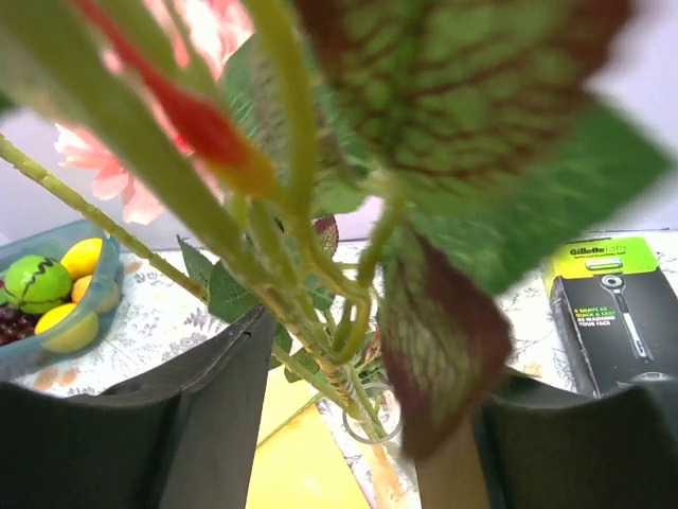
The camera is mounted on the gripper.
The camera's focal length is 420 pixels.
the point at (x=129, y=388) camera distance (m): 0.07
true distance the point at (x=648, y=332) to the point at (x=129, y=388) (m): 0.44
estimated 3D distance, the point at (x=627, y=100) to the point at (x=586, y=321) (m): 0.23
